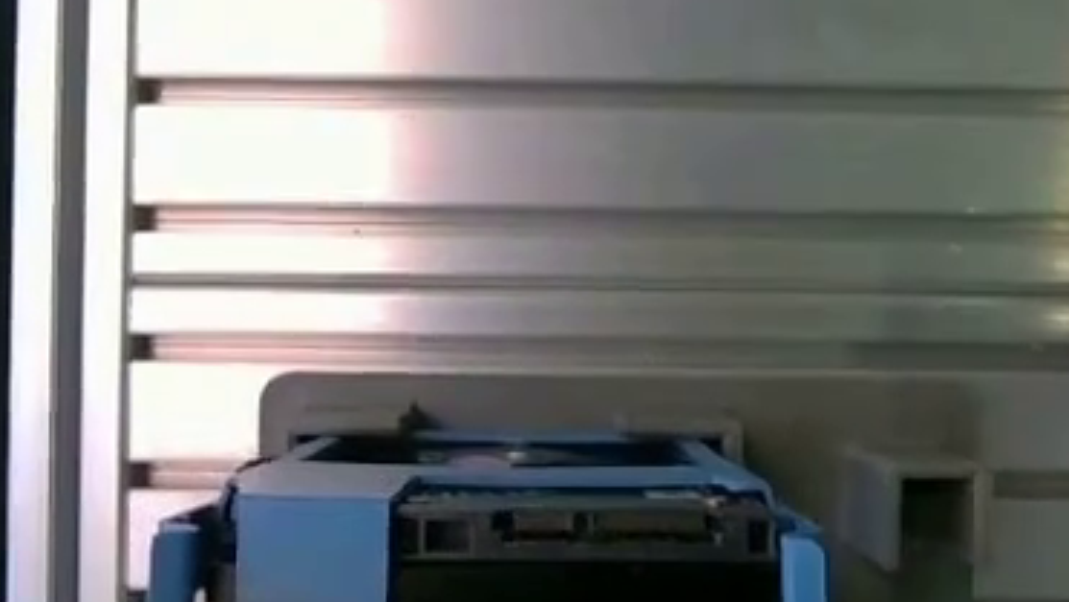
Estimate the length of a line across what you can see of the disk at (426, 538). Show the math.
True span ≈ 11.2 cm
Opposite edges: (157, 530), (825, 550)
Apparent span = √((825 - 157)² + (550 - 530)²) = 668 px
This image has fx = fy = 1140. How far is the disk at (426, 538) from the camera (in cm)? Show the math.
Distance = focal length · true span / apparent span = 1140 · 11.2 / 668 = 19.1 cm
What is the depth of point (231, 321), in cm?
35.4
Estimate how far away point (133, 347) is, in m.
0.356
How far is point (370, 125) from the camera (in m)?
0.354
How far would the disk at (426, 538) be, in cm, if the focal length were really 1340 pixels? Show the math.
Distance = focal length · true span / apparent span = 1340 · 11.2 / 668 = 22.5 cm
